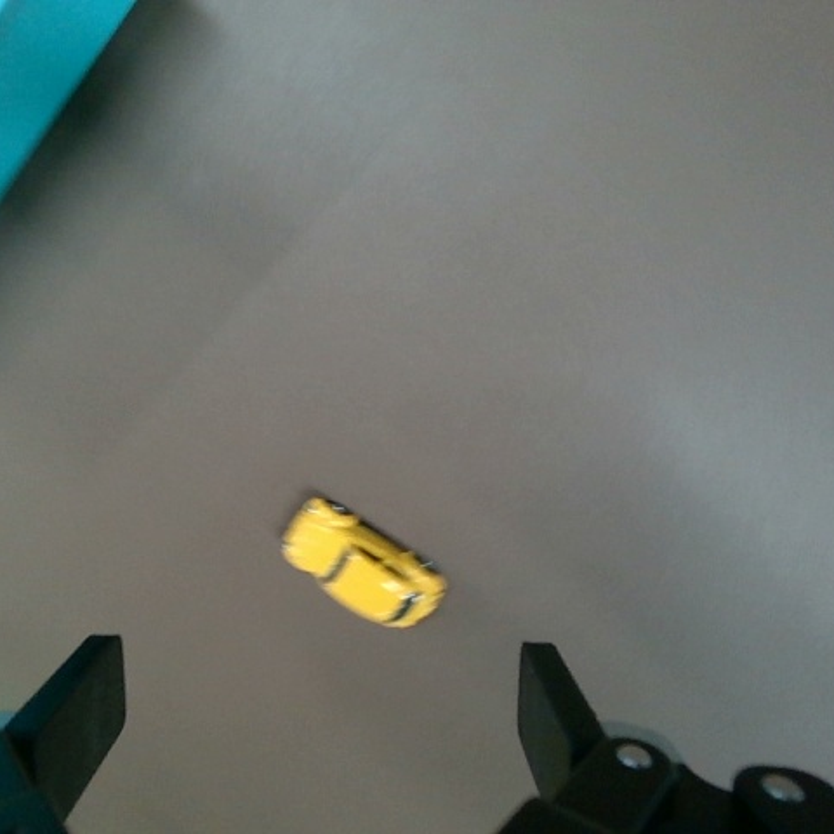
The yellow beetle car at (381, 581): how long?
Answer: About 110 mm.
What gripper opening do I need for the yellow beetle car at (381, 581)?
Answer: About 49 mm.
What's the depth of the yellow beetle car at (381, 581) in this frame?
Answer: About 420 mm.
